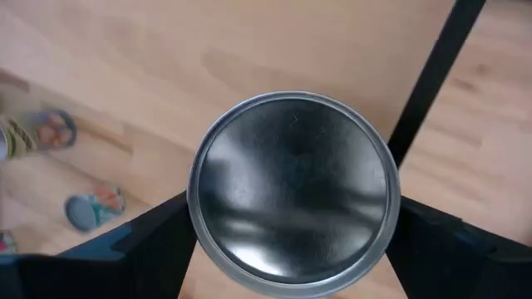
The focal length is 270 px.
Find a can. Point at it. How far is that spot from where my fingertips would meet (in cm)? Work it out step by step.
Where the fingertips would meet: at (291, 197), depth ≈ 10.9 cm
Can: at (95, 207), depth ≈ 40.6 cm
Forward = object depth - fingertip depth = 40.6 - 10.9 = 29.7 cm
Right of the fingertips ≈ -26.8 cm
Down from the fingertips ≈ 6.5 cm
Total distance = √(forward² + right² + down²) = √(29.7² + (-26.8)² + 6.5²) = 40.5 cm
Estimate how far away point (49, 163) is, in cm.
49.4
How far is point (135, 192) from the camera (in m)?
0.44
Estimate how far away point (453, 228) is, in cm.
7.0
